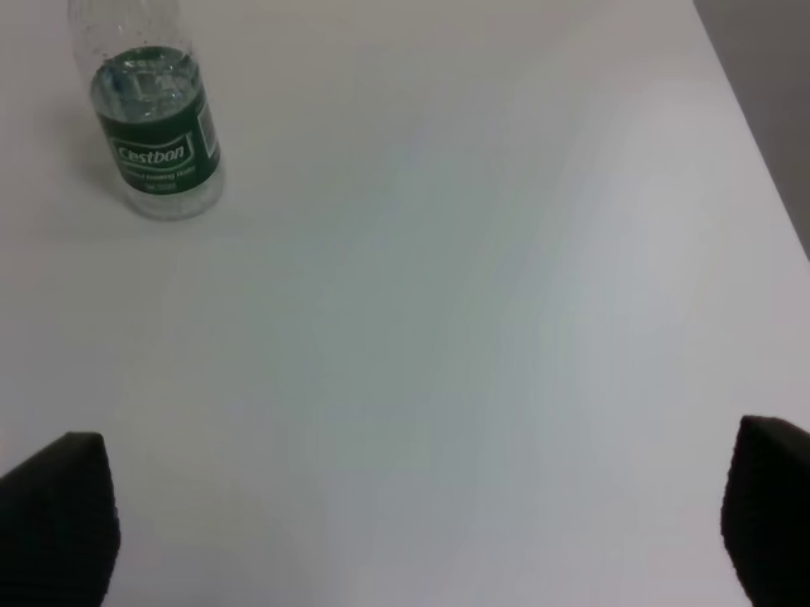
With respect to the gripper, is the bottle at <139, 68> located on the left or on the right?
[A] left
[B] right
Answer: [A]
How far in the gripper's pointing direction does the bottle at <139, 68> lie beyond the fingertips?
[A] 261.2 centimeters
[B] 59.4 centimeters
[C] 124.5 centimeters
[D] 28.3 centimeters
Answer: [D]
